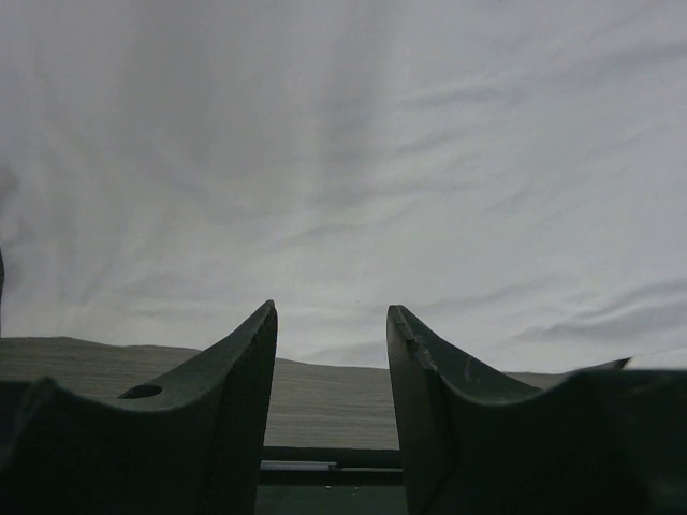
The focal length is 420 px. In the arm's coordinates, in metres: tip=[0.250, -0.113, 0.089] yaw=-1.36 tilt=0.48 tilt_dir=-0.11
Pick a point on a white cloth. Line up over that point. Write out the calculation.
White cloth: at (466, 161)
Spot straight below the gripper: (312, 234)
Error right in the image ~ 0.078 m
Error up in the image ~ 0.036 m
Image right, in the arm's axes = (cos(yaw), sin(yaw)) = (cos(-1.36), sin(-1.36)) = (0.209, -0.978)
Image up, in the arm's axes = (-sin(yaw), cos(yaw)) = (0.978, 0.209)
Move = error right * image right + error up * image up = 0.078 * (0.209, -0.978) + 0.036 * (0.978, 0.209) = (0.052, -0.069) m
Target = tip + move = (0.250, -0.113) + (0.052, -0.069) = (0.302, -0.182) m
Distance to move = sqrt(0.052**2 + (-0.069)**2) = 0.086 m
Already lined up (within 0.02 m)? 0.086 >= 0.02, so no
